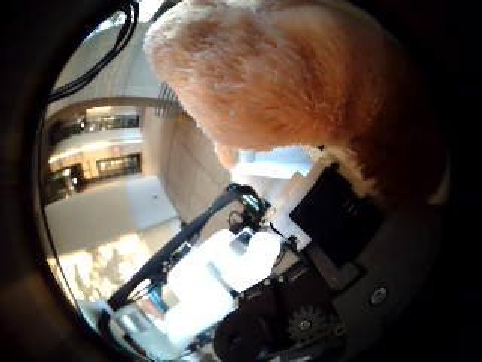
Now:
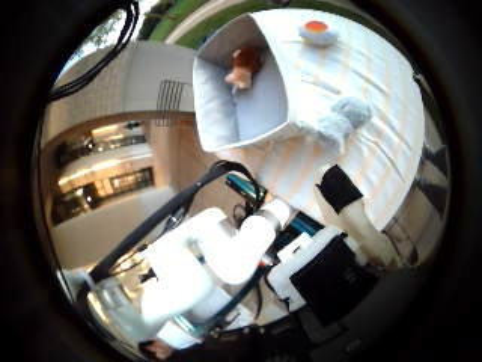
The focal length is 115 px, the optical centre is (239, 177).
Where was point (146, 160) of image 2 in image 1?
[136, 146]
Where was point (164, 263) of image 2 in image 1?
[192, 286]
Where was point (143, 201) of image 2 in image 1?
[129, 189]
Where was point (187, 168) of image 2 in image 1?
[178, 160]
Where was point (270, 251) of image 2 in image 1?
hidden
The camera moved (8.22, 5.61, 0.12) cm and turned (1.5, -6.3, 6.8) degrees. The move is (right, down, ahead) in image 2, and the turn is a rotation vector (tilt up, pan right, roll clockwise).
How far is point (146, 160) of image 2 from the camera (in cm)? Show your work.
Match in image 1: (136, 146)
Lens distortion: too large to triangulate
Estimated depth ≈ 466.6 cm
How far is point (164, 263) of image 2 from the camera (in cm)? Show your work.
Match in image 1: (192, 286)
Lens distortion: too large to triangulate
Estimated depth ≈ 14.1 cm
